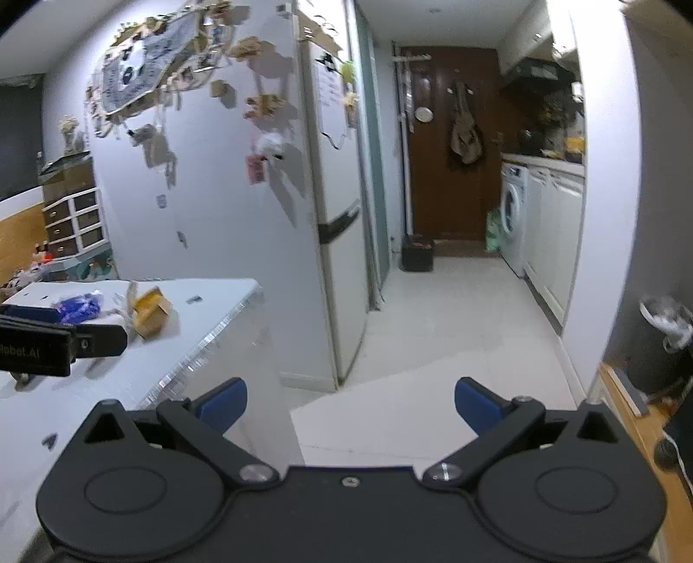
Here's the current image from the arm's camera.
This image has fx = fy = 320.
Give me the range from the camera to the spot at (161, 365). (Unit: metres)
0.329 metres from the camera.
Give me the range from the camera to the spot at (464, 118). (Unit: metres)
2.431 metres from the camera.
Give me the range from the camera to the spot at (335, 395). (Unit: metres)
1.327 metres from the camera.
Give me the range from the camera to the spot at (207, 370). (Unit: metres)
0.376 metres from the camera.
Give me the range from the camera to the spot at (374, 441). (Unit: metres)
1.091 metres from the camera.
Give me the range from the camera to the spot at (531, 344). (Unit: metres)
1.496 metres from the camera.
